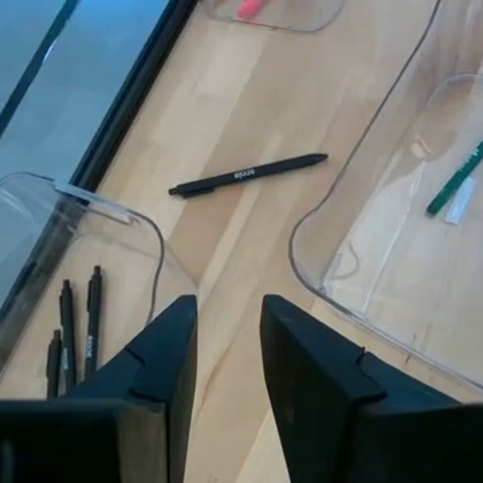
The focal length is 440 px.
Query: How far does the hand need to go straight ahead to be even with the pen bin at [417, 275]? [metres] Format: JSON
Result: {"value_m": 0.202}
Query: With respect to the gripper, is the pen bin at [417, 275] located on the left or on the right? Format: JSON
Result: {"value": "right"}
